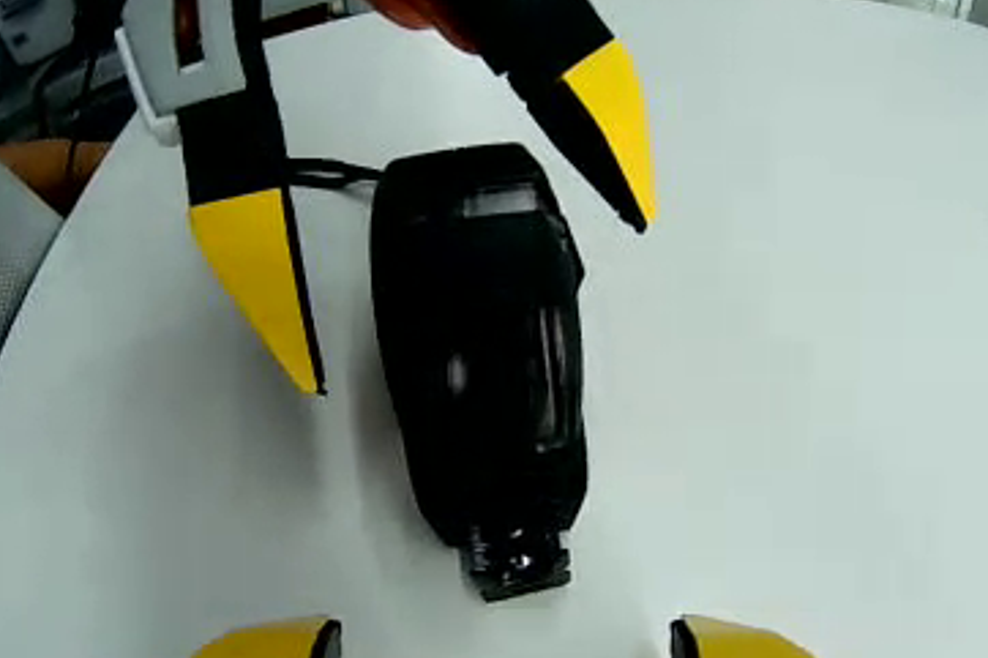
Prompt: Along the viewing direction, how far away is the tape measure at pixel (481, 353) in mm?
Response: Roughly 121 millimeters

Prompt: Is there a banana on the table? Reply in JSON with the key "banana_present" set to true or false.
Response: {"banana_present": false}

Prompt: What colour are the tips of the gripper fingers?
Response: Yellow and black

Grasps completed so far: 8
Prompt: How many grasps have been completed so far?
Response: 8 grasps

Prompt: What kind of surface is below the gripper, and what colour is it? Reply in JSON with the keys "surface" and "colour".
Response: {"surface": "table", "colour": "white"}

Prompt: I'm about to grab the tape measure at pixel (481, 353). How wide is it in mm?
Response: Roughly 44 millimeters

